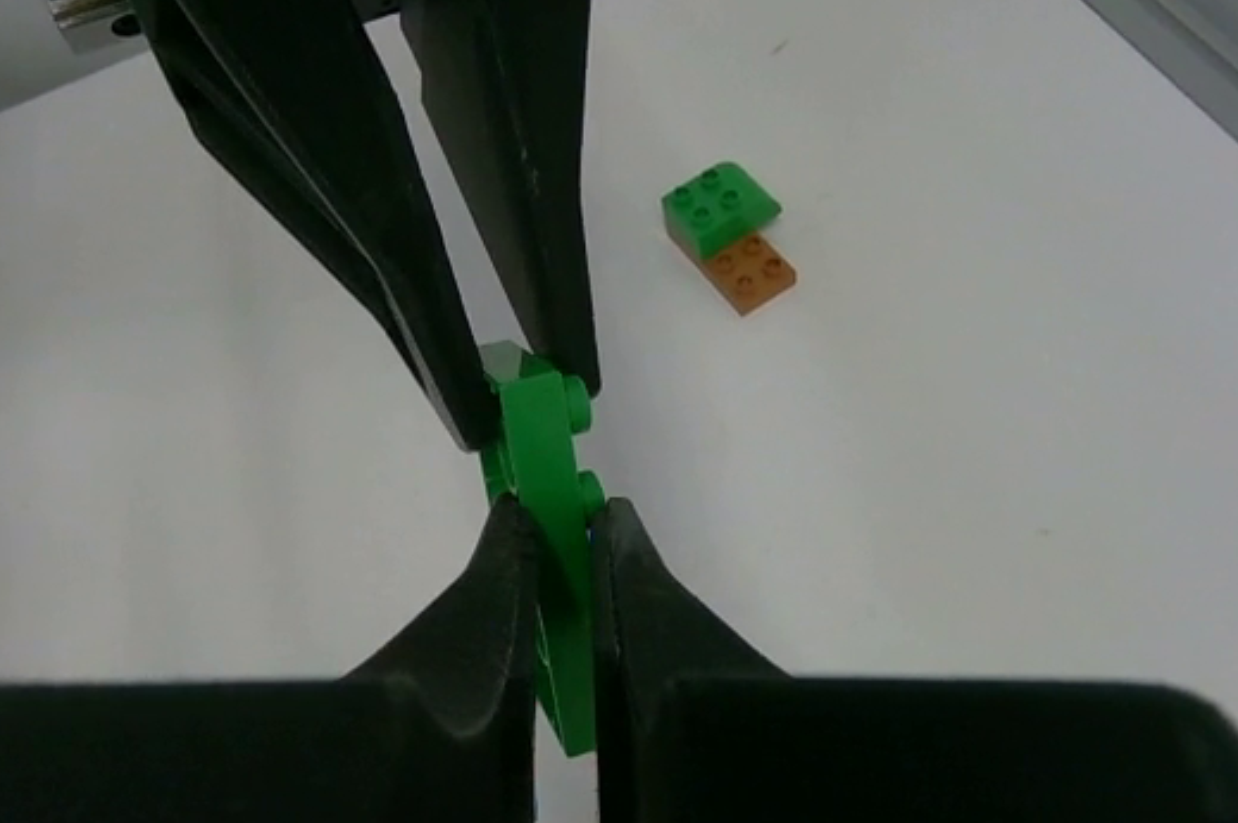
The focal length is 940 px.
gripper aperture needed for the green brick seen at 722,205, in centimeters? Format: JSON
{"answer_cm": 4.7}
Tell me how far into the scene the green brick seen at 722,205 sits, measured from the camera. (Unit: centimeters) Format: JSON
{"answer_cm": 43.2}
